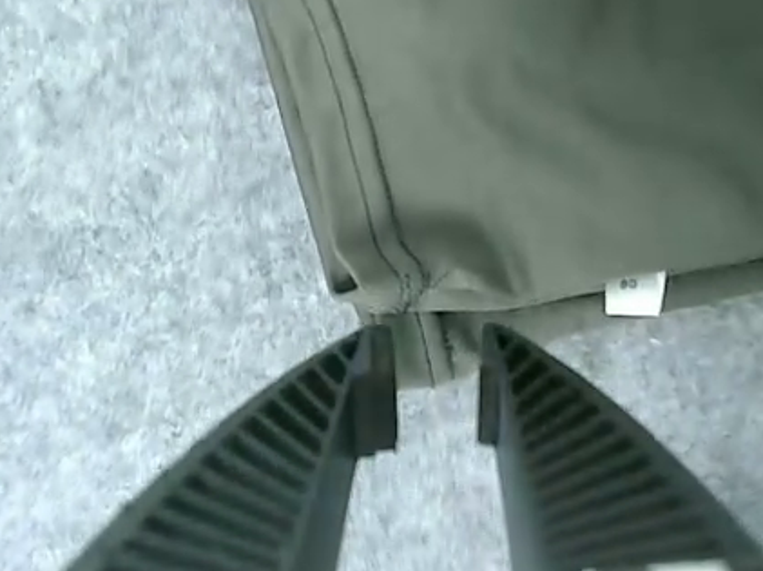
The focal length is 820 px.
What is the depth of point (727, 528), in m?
0.085
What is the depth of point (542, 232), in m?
0.236
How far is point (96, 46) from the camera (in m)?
0.250
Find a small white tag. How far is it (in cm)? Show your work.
Location: (635, 294)
Endpoints: (604, 294), (664, 294)
Size in the image = 664 - 604 = 60 px
Actual size: about 1.7 cm
Distance from the camera = focal length * actual size / size in the image = 820 * 1.7 / 60 = 23.2 cm
